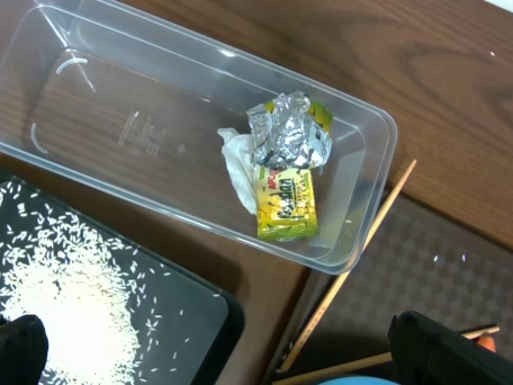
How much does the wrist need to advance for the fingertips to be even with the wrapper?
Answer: Approximately 23.3 cm.
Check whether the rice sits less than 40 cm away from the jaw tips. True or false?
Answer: true
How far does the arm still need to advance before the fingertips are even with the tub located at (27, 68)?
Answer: 27.0 cm along the approach axis.
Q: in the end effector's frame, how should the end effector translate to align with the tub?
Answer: 17.0 cm left and 3.9 cm up to line up with the tub.
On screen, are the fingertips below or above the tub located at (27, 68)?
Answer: In the photo, the fingertips are below the tub located at (27, 68).
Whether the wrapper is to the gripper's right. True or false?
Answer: true
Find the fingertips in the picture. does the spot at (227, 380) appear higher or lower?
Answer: The spot at (227, 380) is lower in the picture.
